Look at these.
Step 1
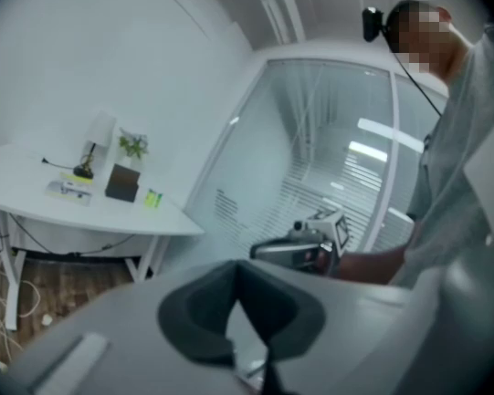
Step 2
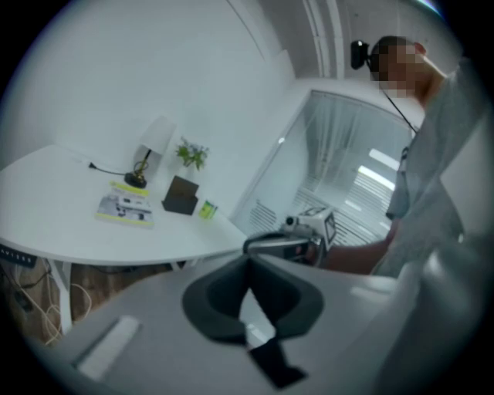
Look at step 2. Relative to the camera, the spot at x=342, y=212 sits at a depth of 62.0 cm.
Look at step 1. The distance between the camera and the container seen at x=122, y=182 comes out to 56.8 cm.
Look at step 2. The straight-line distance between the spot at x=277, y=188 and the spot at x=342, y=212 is 48.7 cm.
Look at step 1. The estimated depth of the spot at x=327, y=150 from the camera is 68.7 cm.
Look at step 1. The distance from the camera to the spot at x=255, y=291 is 8.7 cm.
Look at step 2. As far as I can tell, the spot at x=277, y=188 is 87.2 cm from the camera.
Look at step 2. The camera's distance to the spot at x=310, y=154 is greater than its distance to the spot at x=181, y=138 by 31.1 cm.
